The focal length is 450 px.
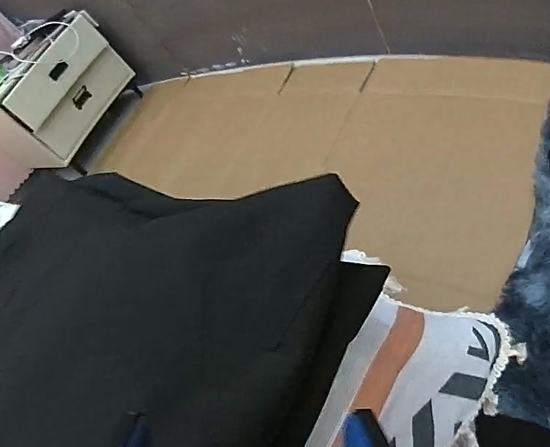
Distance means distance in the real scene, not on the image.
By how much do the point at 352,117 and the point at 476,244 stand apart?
1.290 feet

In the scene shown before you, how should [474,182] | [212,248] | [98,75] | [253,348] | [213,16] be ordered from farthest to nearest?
[98,75] → [213,16] → [474,182] → [212,248] → [253,348]

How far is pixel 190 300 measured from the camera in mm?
175

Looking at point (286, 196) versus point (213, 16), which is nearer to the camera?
point (286, 196)

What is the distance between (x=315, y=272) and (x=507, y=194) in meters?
0.59

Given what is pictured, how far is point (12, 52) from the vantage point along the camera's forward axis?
122.2cm

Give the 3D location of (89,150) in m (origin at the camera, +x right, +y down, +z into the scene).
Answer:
(-0.608, -0.262, 1.415)

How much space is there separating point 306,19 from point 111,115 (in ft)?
2.62

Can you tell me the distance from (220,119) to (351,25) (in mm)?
404

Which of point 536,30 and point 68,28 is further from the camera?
point 68,28

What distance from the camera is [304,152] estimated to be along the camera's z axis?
90.6 cm

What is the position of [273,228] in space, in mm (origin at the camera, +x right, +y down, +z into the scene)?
(-1, 2, 180)

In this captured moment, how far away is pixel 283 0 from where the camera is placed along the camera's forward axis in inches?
37.87

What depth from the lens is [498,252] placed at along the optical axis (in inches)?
23.53

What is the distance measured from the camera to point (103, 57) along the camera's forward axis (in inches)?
51.26

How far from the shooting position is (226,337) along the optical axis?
16.1 cm

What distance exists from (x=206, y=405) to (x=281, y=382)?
0.091 ft

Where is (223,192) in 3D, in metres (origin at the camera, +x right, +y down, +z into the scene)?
(-0.108, -0.066, 0.956)

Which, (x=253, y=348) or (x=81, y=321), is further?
(x=81, y=321)

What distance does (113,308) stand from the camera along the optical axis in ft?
0.62

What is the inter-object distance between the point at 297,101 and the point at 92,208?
0.83 metres

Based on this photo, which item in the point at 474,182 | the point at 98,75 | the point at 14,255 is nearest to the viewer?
the point at 14,255

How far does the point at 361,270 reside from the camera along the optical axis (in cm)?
18.7
